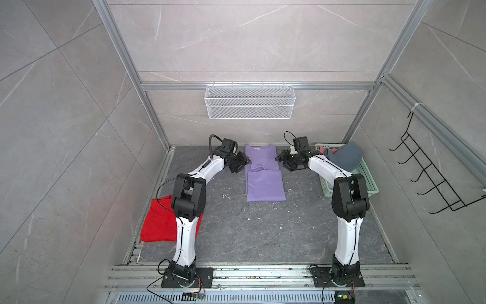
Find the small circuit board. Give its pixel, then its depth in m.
(186, 296), 0.736 m
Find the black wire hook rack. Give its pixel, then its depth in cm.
(428, 167), 68.9 cm
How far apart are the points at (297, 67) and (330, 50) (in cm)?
15.1
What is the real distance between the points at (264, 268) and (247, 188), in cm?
38.9
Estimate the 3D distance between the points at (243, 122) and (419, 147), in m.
0.832
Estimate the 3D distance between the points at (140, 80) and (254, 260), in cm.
100.9
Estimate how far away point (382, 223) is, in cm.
94.3
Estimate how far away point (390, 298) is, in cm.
71.2
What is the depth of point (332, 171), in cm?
62.1
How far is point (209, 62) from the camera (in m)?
0.856
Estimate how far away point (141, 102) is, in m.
0.974
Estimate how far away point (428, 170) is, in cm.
70.1
